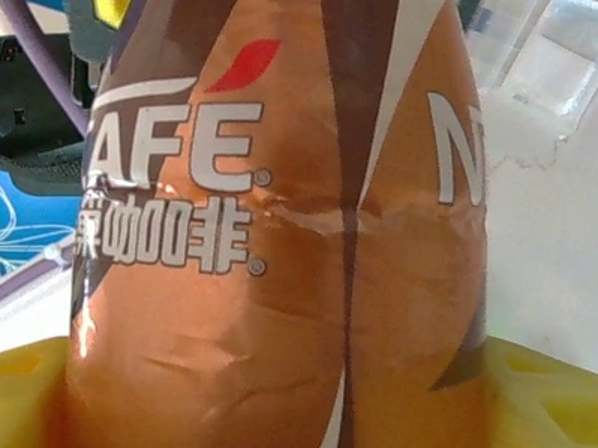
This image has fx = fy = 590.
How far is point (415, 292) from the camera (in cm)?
6.9
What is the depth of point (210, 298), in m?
0.065
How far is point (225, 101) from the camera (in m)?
0.069
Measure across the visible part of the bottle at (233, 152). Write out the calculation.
Real size: about 5.2 cm
Edges: (87, 152), (481, 152)
Size in pixels = 481 - 87 = 394 px
